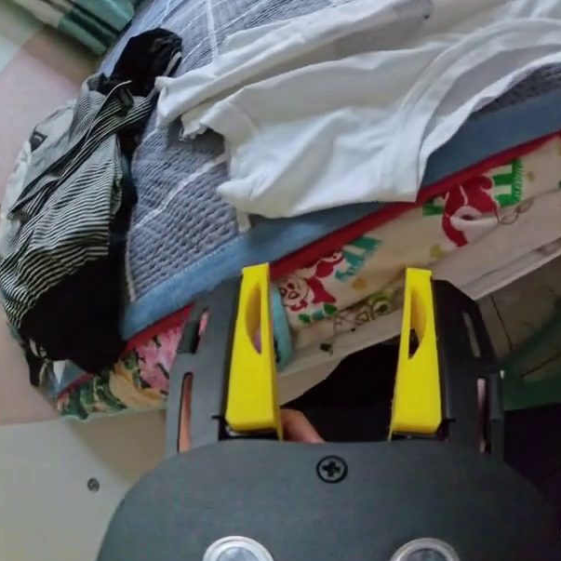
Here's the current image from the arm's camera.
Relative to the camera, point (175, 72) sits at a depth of 13.2 in.
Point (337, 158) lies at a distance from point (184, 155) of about 7.1 in.
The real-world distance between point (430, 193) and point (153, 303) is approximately 10.2 in.
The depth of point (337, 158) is 6.6 in.
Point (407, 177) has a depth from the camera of 5.2 in.
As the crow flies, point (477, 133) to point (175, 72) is 17.7 in.
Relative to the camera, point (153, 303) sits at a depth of 9.9 in.
